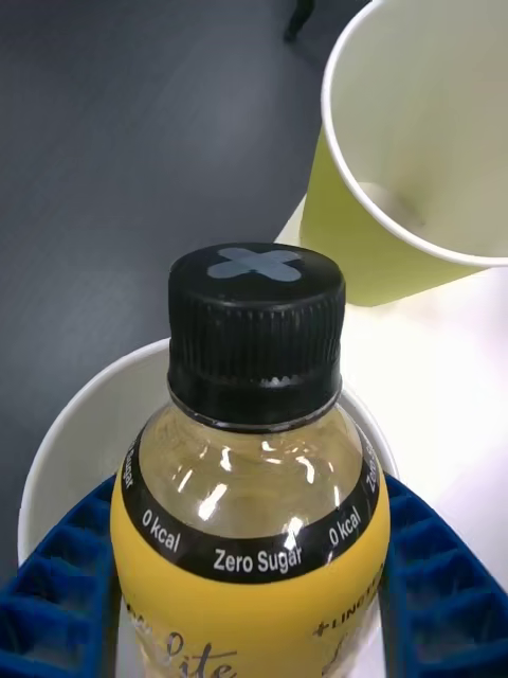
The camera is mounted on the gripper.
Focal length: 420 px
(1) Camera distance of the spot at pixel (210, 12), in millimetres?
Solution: Approximately 1364 mm
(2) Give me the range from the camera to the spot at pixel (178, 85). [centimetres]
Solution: Approximately 132.7 cm
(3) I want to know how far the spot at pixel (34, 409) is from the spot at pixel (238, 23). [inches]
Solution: Approximately 54.3 in
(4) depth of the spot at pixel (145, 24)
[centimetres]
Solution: Approximately 135.4 cm
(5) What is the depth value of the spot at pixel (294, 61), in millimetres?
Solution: Approximately 1346 mm
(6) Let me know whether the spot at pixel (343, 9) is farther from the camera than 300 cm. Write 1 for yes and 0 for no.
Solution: 0
